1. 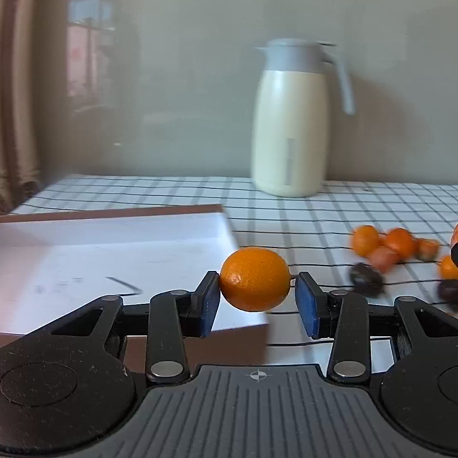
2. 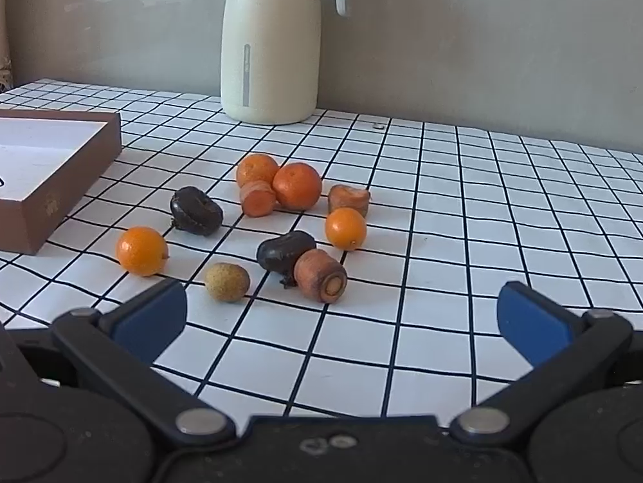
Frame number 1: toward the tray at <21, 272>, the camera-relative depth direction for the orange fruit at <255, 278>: farther
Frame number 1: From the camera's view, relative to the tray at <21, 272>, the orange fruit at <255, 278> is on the right.
